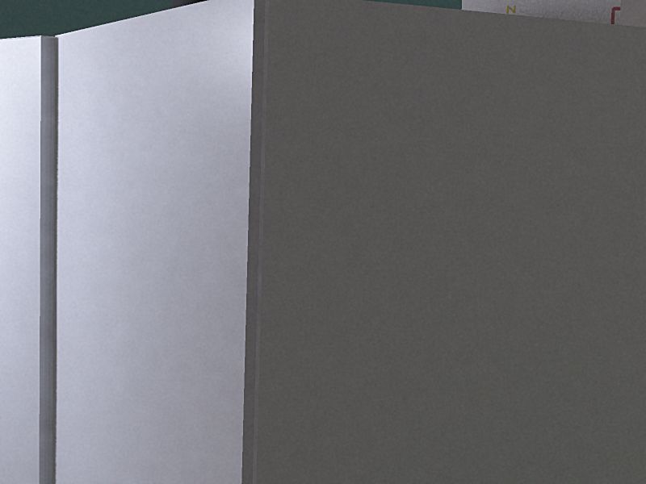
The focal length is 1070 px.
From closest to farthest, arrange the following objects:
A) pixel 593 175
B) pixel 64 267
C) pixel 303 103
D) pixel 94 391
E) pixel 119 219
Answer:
1. pixel 303 103
2. pixel 593 175
3. pixel 119 219
4. pixel 94 391
5. pixel 64 267

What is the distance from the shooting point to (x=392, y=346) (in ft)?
1.45

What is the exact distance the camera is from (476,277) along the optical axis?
457mm

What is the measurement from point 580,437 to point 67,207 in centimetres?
33.1

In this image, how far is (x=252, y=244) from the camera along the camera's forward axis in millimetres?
410

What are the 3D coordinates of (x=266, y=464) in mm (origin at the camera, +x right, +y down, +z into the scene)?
(-22, 87, 419)

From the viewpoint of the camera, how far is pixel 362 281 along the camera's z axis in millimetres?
430

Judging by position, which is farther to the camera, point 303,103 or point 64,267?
point 64,267

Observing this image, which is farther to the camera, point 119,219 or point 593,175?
point 119,219

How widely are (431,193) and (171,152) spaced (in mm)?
121

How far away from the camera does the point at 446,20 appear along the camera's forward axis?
435 millimetres

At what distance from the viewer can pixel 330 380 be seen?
0.43 metres

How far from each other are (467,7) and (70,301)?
0.949ft

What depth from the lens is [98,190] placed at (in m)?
0.58

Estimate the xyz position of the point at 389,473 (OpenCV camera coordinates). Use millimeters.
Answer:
(28, 97, 447)

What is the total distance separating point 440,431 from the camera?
457 millimetres

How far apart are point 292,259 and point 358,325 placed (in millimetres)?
41

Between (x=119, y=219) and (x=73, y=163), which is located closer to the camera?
(x=119, y=219)

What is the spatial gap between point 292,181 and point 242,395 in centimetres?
8.6

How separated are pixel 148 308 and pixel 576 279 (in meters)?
0.20

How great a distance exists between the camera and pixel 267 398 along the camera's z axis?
416mm

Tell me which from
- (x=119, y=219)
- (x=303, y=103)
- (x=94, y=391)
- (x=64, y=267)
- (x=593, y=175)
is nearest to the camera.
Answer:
(x=303, y=103)

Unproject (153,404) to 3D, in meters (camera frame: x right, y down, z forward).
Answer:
(-0.081, 0.078, 0.511)
